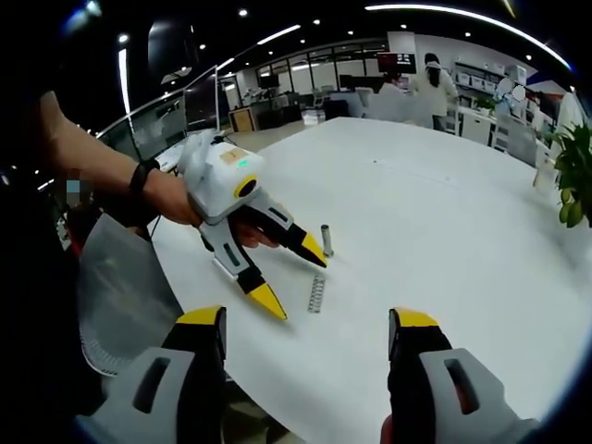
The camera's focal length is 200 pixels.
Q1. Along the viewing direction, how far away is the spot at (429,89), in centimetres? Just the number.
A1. 147.8

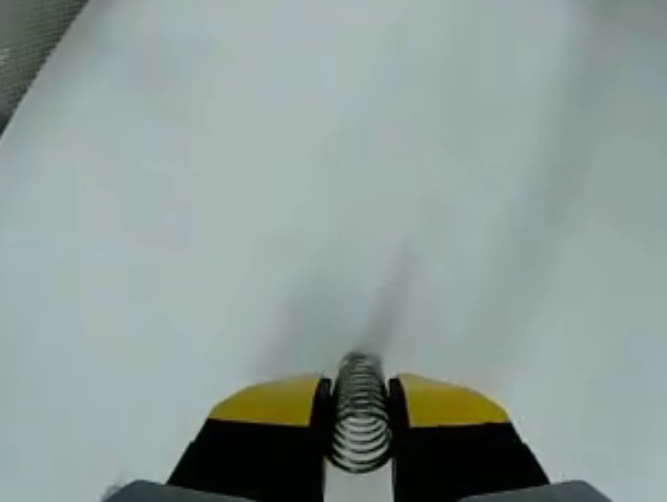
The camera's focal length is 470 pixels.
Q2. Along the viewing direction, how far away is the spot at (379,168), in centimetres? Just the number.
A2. 20.4

